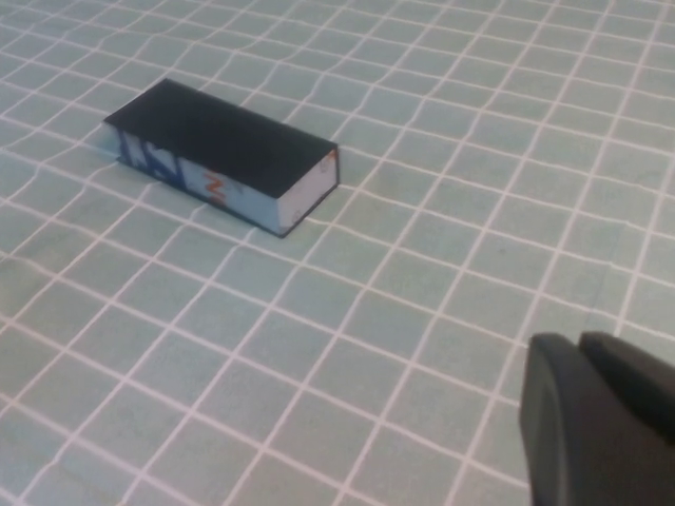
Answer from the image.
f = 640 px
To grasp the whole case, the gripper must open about 82 millimeters.
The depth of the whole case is 471 millimeters.
